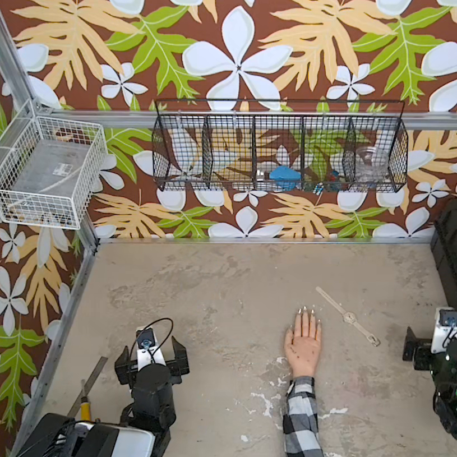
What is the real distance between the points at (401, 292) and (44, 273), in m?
0.927
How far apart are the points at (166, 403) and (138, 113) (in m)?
0.657
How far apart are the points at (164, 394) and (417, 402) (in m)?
0.565
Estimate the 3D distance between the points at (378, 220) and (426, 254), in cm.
16.9
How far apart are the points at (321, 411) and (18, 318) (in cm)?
70.3
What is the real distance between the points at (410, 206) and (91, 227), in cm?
93.7
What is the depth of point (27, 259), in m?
0.947
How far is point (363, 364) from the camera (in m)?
0.978
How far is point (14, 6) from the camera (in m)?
0.787
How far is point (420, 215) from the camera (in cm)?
120.6
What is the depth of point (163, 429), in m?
0.717
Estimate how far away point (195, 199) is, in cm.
115.6
